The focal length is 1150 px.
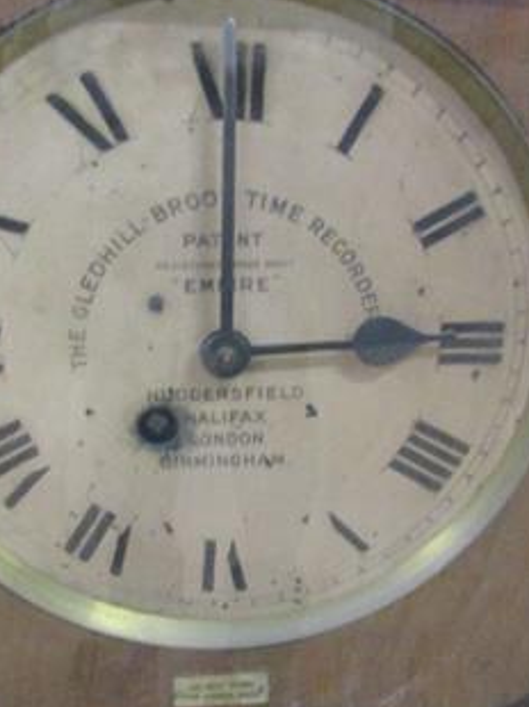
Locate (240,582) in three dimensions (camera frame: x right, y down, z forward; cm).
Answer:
(-1, 14, 70)

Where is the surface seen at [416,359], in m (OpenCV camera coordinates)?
(0.09, 0.00, 0.66)

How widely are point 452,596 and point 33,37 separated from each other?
1.35 feet

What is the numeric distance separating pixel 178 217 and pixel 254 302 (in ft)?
0.20

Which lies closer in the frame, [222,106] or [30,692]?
[222,106]

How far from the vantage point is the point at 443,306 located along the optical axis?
0.65 m

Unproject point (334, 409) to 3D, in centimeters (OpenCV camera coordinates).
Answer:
(4, 3, 66)

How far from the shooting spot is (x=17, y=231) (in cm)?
62

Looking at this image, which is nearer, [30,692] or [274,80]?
[274,80]

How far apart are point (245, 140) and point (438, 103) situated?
105 mm

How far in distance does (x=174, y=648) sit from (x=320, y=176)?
0.31 m

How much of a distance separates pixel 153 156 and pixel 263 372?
13 centimetres

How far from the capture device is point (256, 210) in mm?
624

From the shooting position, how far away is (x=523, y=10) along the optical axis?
59 centimetres

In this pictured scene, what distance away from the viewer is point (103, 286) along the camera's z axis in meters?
0.63

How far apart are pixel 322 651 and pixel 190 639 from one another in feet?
0.28

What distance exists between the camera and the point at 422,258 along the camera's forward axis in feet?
2.09

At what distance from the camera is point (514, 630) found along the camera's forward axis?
2.34 feet

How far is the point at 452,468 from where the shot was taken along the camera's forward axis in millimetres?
681

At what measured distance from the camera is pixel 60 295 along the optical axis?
63 centimetres
